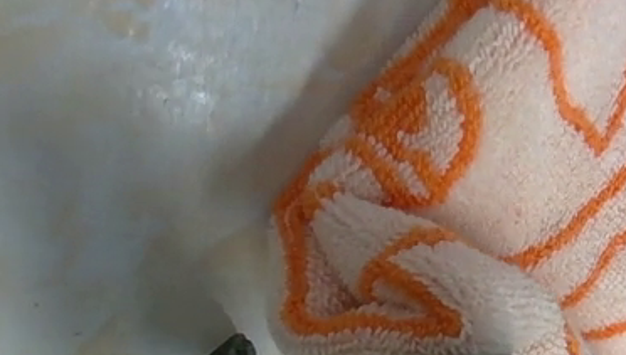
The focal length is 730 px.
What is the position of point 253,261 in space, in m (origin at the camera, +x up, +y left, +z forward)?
(-0.017, 0.012, 0.146)

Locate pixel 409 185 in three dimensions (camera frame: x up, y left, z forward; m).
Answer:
(-0.002, -0.019, 0.139)

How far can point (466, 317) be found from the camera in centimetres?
12.7

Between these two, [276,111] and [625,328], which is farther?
[625,328]

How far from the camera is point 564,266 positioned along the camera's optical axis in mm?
162

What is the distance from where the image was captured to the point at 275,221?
14.2cm

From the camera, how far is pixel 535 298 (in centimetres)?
13.5

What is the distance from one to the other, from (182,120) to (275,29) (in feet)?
0.08

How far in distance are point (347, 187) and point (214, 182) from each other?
0.03 meters

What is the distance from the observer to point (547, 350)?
0.14 m

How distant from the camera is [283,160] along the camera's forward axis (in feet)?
0.47

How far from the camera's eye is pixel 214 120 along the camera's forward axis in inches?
5.24

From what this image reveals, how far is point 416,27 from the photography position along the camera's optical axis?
0.15 meters

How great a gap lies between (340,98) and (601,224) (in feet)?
0.23

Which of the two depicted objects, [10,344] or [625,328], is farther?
[625,328]

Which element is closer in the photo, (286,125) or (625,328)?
(286,125)

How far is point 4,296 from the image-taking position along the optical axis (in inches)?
4.86

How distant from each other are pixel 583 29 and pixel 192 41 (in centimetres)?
7.6

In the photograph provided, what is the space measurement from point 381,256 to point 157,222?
4.1cm

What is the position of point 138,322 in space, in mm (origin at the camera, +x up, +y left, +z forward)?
(-28, 33, 138)

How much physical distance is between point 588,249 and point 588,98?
1.42 inches
